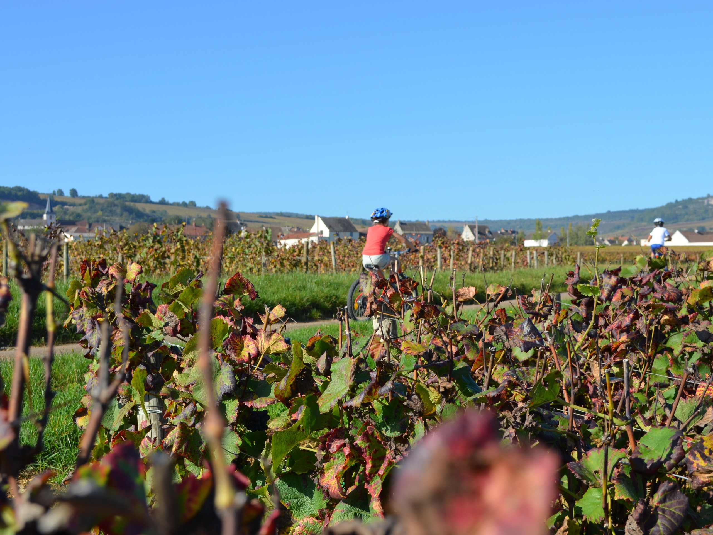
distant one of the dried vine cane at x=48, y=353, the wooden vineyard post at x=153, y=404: The wooden vineyard post
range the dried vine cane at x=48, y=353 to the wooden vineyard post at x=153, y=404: 0.658m
